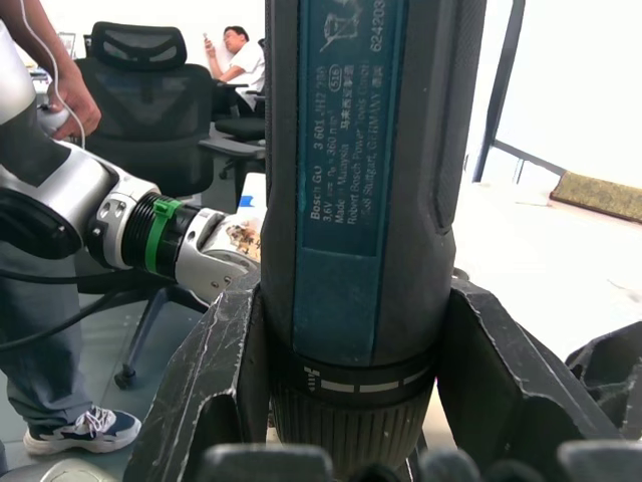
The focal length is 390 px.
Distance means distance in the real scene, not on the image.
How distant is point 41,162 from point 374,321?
265 millimetres

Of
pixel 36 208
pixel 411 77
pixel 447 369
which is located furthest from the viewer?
pixel 36 208

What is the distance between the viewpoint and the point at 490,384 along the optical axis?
0.205 feet

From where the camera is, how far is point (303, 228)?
0.211 feet

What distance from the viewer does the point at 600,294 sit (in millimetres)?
388

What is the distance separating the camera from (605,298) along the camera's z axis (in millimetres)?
380

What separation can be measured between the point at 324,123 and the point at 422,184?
18 millimetres

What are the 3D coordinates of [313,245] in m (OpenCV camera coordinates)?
(-0.002, 0.000, 0.065)

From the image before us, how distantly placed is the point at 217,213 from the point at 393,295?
0.227 m

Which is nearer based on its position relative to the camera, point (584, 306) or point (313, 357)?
point (313, 357)

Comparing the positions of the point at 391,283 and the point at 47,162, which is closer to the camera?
the point at 391,283

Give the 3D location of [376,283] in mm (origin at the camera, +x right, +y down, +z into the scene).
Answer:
(8, 7, 64)

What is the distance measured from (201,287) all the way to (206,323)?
21.4 centimetres

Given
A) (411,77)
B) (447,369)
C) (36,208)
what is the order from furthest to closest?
(36,208) → (447,369) → (411,77)

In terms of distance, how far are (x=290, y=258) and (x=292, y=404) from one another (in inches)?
1.28

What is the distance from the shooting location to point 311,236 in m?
0.064

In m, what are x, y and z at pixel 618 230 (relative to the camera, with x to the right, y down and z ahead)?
(0.411, -0.019, 0.549)

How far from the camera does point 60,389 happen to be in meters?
0.844

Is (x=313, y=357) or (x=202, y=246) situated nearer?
(x=313, y=357)

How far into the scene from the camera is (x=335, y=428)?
78 mm

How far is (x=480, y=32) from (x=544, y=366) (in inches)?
2.05

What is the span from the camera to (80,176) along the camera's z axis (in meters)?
0.262

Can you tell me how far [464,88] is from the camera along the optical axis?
0.198 feet
